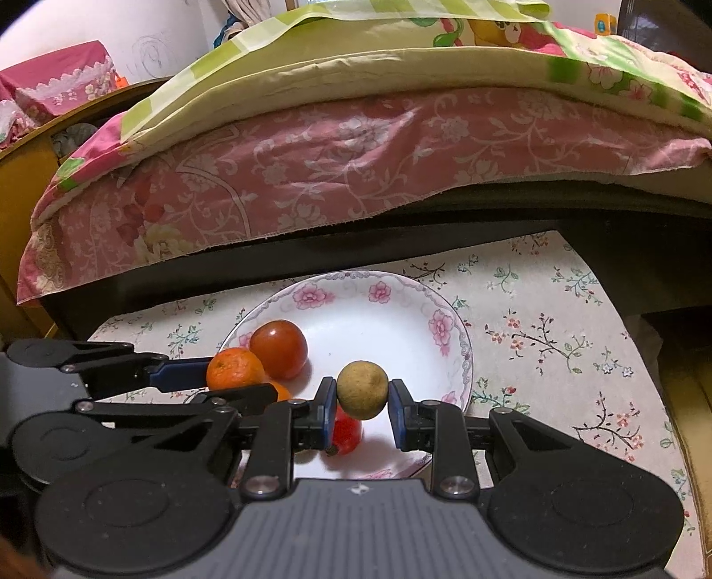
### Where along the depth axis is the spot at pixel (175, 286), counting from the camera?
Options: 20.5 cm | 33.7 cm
33.7 cm

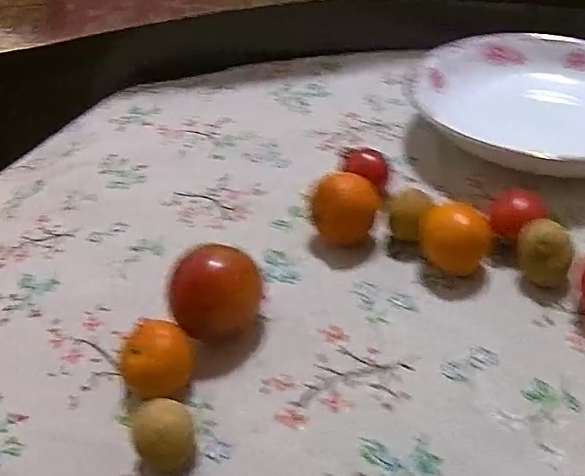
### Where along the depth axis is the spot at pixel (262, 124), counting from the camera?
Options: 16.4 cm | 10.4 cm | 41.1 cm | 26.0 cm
41.1 cm

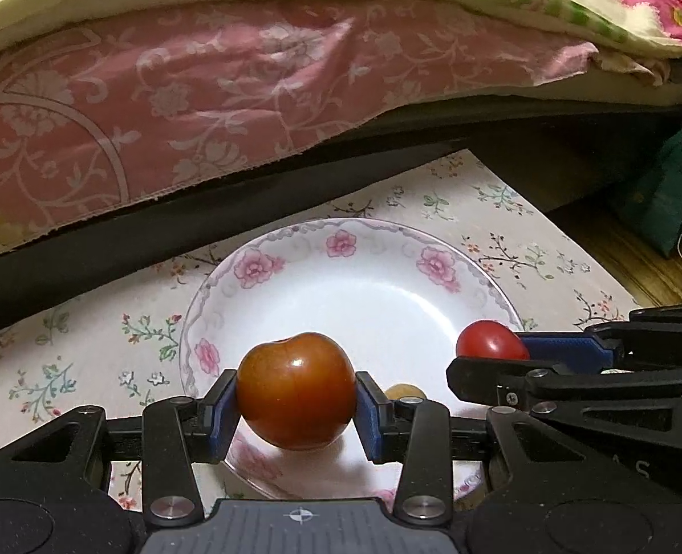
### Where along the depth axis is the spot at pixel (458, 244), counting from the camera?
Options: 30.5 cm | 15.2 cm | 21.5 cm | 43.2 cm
30.5 cm

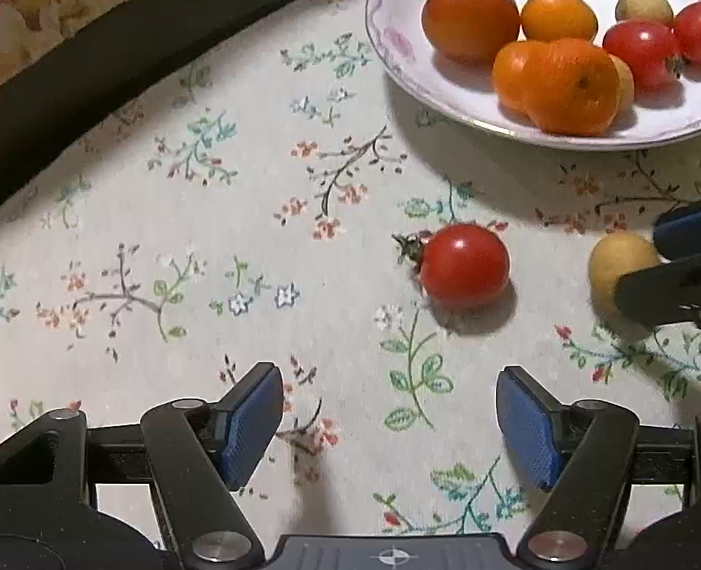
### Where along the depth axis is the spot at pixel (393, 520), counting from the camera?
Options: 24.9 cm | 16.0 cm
16.0 cm

